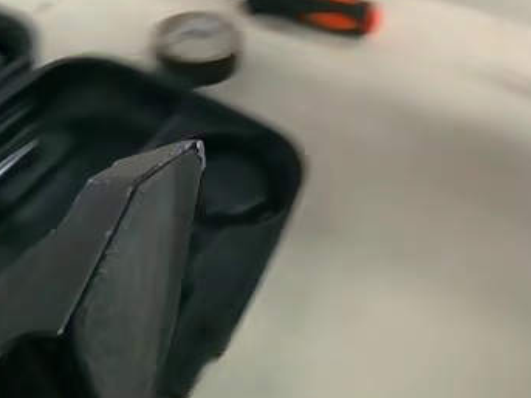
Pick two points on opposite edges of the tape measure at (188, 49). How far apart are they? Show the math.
Actual size ≈ 4.4 cm
Endpoints: (154, 49), (239, 49)
Apparent size = 239 − 154 = 85 px
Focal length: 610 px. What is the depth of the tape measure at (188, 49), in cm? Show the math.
Distance from the camera = focal length × actual size ÷ apparent size = 610 × 4.4 ÷ 85 = 31.6 cm
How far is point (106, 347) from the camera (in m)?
0.066
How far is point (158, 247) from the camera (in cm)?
8.2
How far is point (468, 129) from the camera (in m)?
0.343
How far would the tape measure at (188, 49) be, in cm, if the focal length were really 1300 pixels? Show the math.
Distance from the camera = focal length × actual size ÷ apparent size = 1300 × 4.4 ÷ 85 = 67.3 cm
